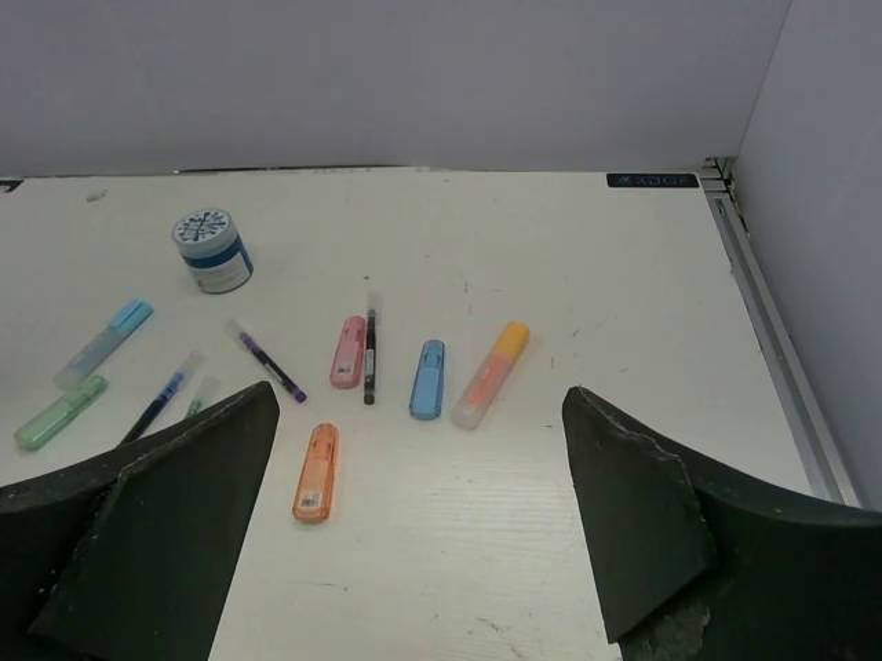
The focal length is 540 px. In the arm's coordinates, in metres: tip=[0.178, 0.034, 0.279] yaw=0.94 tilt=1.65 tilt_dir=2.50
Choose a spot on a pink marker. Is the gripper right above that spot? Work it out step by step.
Pink marker: at (350, 347)
Going straight down, the gripper lands at: (473, 654)
Error right in the picture ~ -0.107 m
Error up in the picture ~ 0.258 m
Picture right, in the arm's axes = (cos(yaw), sin(yaw)) = (cos(0.94), sin(0.94)) = (0.590, 0.808)
Picture up, in the arm's axes = (-sin(yaw), cos(yaw)) = (-0.808, 0.590)
Move = error right * picture right + error up * picture up = -0.107 * (0.590, 0.808) + 0.258 * (-0.808, 0.590) = (-0.272, 0.066) m
New position = tip + move = (0.178, 0.034) + (-0.272, 0.066) = (-0.094, 0.100) m
Distance to move = sqrt((-0.272)**2 + 0.066**2) = 0.280 m
Lined up (within 0.02 m)? 0.280 >= 0.02, so no
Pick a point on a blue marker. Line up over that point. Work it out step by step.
Blue marker: at (427, 395)
Going straight down, the gripper lands at: (473, 654)
Error right in the picture ~ -0.031 m
Error up in the picture ~ 0.197 m
Picture right, in the arm's axes = (cos(yaw), sin(yaw)) = (cos(0.94), sin(0.94)) = (0.590, 0.808)
Picture up, in the arm's axes = (-sin(yaw), cos(yaw)) = (-0.808, 0.590)
Move = error right * picture right + error up * picture up = -0.031 * (0.590, 0.808) + 0.197 * (-0.808, 0.590) = (-0.177, 0.091) m
New position = tip + move = (0.178, 0.034) + (-0.177, 0.091) = (0.001, 0.125) m
Distance to move = sqrt((-0.177)**2 + 0.091**2) = 0.199 m
Already lined up (within 0.02 m)? 0.199 >= 0.02, so no
